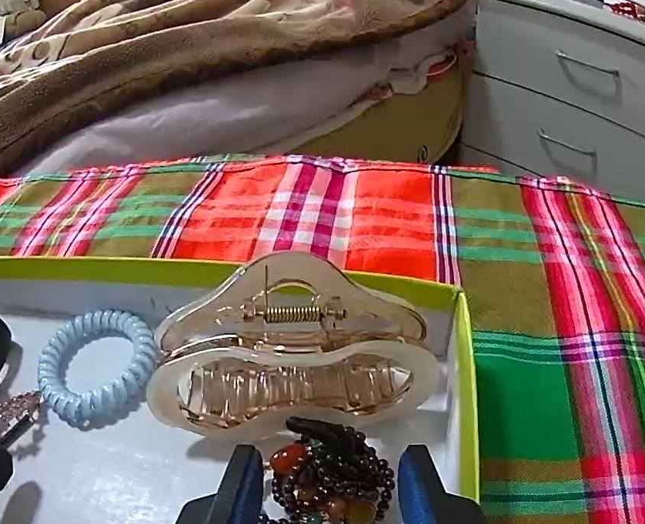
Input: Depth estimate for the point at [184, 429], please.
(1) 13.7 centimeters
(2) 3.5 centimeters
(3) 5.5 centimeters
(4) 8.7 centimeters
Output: 1
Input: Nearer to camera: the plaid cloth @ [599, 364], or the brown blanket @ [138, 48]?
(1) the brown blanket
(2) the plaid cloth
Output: 2
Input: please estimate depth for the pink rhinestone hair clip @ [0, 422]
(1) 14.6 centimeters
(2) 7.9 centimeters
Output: 1
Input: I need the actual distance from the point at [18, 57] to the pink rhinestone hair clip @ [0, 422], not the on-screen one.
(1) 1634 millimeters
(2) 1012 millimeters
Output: 2
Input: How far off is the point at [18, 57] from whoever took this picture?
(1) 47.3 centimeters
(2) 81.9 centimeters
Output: 2
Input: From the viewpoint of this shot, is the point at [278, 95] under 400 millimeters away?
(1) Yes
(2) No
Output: 2
